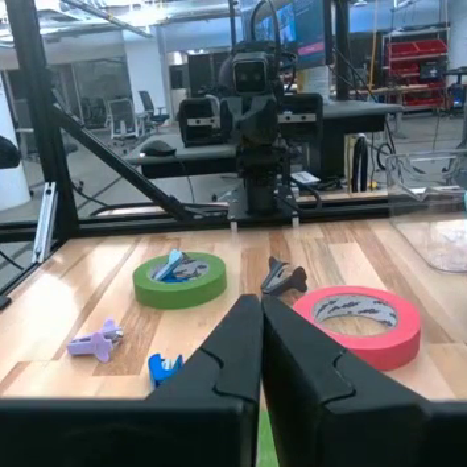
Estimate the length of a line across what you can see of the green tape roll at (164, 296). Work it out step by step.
Real size ~ 11.1 cm
Edges: (135, 287), (225, 275)
Size in pixels = sqrt((225 - 135)**2 + (287 - 275)**2) = 91 px
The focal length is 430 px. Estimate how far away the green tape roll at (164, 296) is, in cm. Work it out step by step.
Depth = focal length * real size / size in pixels = 430 * 11.1 / 91 = 52.5 cm
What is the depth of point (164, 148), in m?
1.181
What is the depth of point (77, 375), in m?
0.401
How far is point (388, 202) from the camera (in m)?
0.748
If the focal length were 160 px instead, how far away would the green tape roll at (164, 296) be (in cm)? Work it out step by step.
Depth = focal length * real size / size in pixels = 160 * 11.1 / 91 = 19.5 cm
